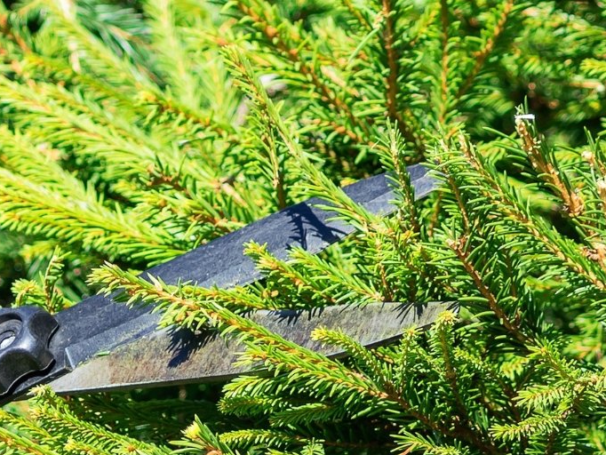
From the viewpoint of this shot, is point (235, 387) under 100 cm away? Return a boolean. true
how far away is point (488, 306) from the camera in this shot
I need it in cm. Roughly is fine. about 79 cm
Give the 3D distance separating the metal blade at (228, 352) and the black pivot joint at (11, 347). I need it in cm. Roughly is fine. about 11 cm
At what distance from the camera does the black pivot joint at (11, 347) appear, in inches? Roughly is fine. about 32 in
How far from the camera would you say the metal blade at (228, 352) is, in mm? about 799 mm
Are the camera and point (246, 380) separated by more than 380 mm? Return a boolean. true
